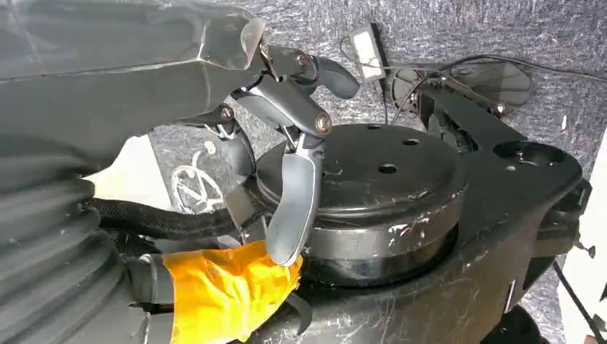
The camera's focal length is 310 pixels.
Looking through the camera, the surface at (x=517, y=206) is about 17.8 centimetres away.
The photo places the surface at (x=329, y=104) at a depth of 73.8 centimetres.
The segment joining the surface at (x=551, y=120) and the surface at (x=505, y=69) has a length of 11.9 centimetres.
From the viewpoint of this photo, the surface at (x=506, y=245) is 16.8 centimetres away.
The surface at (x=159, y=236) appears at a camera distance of 14.9 centimetres.
